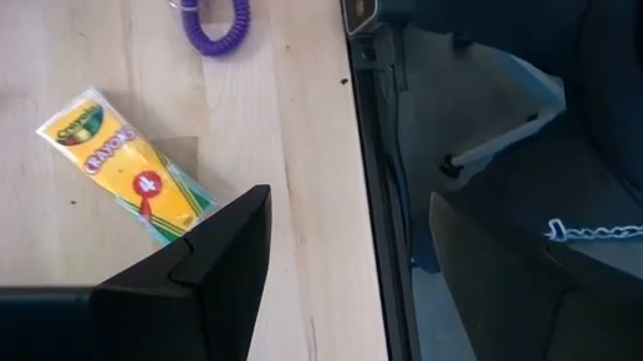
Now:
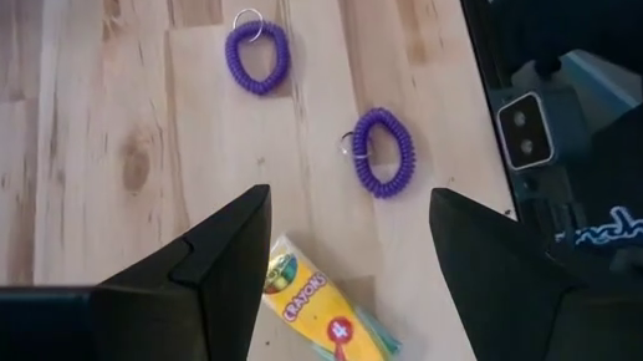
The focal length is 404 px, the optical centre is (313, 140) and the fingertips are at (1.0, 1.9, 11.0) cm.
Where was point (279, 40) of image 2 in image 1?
out of view
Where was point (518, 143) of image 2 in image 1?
[353, 5]
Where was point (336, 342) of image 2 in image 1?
[142, 196]
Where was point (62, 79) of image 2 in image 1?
out of view
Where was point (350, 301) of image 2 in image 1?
[162, 158]
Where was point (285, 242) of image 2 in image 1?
[94, 95]
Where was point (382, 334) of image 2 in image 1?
[195, 190]
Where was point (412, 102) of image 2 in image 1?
out of view
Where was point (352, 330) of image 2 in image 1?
[161, 185]
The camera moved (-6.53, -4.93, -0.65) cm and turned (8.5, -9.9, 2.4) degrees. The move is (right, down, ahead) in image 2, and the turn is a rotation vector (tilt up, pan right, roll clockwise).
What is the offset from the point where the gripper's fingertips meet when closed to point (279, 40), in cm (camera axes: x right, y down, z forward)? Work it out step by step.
Match in image 1: out of view, so can't triangulate
Depth ≈ 28.7 cm
Right of the camera = (x - centre x) * depth / focal length = (279 - 313) * 28.7 / 404 = -2.4 cm
Down from the camera = (y - centre y) * depth / focal length = (40 - 140) * 28.7 / 404 = -7.1 cm
Offset = (right, down, depth) - fingertips = (-2.4, -7.1, 28.7) - (1.0, 1.9, 11.0) = (-3.4, -9.0, 17.7) cm
Between the fingers? no
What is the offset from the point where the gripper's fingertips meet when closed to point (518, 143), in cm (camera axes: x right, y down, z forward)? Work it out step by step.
Match in image 1: (353, 5)
Lens distortion: small
Corrected for the turn = (353, 5) rotated by (-8.5, 9.9, -2.4) degrees = (418, 63)
Parallax in x = 418 - 518 = -100 px
Pixels from centre = 418 - 313 = 105 px
Depth = (focal length * move right - pixels from centre * move ahead) / parallax = (404 * (-6.53) - 105 * (-0.65)) / (-100) = (-2638.12 - (-68.25)) / (-100) = -2569.87 / (-100) = 25.7 cm
Right of the camera = (x - centre x) * depth / focal length = (518 - 313) * 25.7 / 404 = 13.0 cm
Down from the camera = (y - centre y) * depth / focal length = (143 - 140) * 25.7 / 404 = 0.2 cm
Offset = (right, down, depth) - fingertips = (13.0, 0.2, 25.7) - (1.0, 1.9, 11.0) = (12.0, -1.7, 14.7) cm
Between the fingers? no
